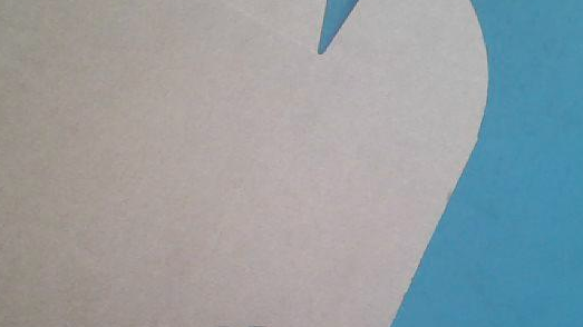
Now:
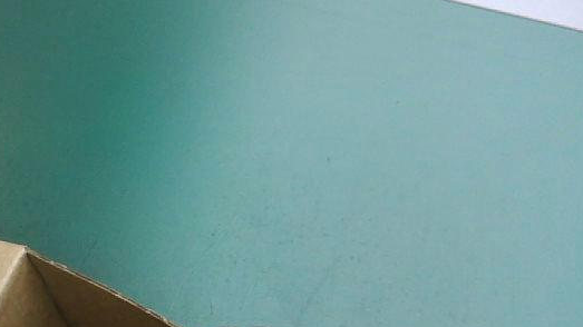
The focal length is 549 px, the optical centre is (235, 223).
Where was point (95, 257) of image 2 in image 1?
out of view
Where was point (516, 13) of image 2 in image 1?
out of view
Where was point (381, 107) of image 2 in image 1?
out of view
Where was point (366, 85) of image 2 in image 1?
out of view
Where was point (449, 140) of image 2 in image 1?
out of view
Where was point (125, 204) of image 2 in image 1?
out of view
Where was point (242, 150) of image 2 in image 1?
out of view
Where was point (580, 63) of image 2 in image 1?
out of view
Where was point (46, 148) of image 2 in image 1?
out of view
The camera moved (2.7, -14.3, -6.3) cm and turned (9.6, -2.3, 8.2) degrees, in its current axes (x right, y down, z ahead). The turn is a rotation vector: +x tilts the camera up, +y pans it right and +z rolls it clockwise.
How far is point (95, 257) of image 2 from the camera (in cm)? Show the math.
Match in image 1: out of view, so can't triangulate
Depth ≈ 41.2 cm
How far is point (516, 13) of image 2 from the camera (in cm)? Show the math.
Match in image 1: out of view, so can't triangulate
Depth ≈ 53.3 cm
